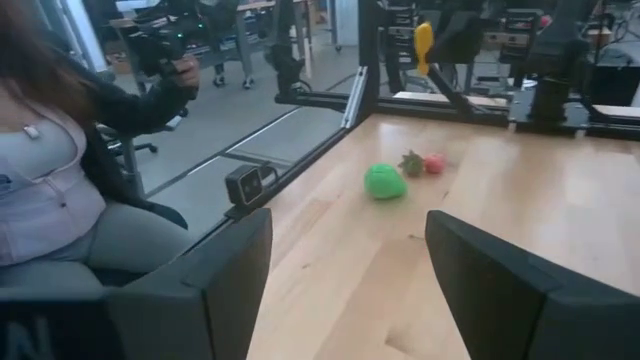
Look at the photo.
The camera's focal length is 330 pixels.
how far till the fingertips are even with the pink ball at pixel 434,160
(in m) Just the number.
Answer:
0.39
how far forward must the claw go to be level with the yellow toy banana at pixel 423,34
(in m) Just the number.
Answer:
0.28
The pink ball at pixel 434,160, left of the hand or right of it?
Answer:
right
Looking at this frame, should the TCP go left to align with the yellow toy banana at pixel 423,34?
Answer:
No.
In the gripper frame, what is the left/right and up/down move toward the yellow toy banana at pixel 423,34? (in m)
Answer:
0.10 right; 0.08 up
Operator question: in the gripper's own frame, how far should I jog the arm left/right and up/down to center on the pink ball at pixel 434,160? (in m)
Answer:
0.17 right; 0.10 down
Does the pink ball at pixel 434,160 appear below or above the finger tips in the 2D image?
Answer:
Above.
